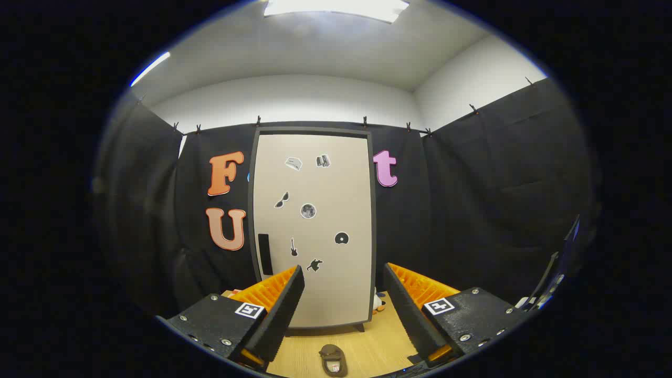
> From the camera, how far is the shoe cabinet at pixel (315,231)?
44.9 cm
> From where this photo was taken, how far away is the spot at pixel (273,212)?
42.9 cm
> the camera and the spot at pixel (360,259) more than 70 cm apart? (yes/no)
no
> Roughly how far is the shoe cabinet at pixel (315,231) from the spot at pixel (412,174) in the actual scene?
98.2 cm
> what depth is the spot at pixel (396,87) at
168.7 cm
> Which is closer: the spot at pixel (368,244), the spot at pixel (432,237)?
the spot at pixel (368,244)
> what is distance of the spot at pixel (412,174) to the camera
117.4 cm
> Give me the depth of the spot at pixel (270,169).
44.0 cm
